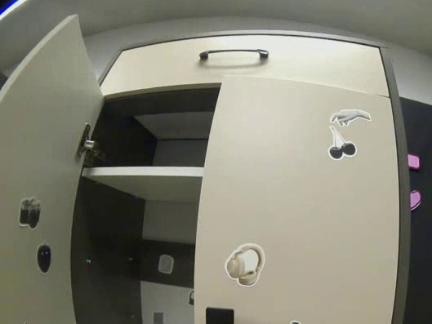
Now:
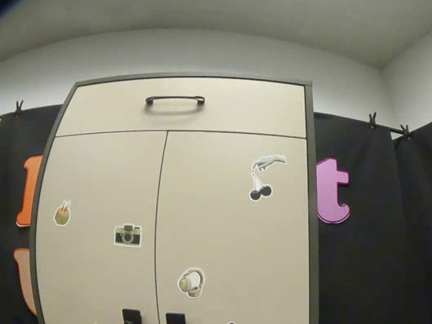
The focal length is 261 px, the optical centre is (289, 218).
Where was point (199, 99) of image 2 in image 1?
[262, 53]
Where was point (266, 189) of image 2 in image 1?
[349, 147]
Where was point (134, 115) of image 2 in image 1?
[186, 70]
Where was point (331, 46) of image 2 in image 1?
[386, 34]
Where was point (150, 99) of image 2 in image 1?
[205, 54]
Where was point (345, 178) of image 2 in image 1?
[416, 162]
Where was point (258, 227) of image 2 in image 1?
[338, 192]
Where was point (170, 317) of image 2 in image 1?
[211, 312]
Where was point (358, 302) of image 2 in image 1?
[426, 302]
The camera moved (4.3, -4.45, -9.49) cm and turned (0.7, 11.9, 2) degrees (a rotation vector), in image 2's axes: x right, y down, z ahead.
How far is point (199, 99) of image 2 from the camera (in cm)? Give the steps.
Match in image 1: (262, 53)
Lens distortion: too large to triangulate
Estimated depth ≈ 42.4 cm
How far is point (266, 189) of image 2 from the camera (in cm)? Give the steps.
Match in image 1: (349, 147)
Lens distortion: too large to triangulate
Estimated depth ≈ 43.4 cm
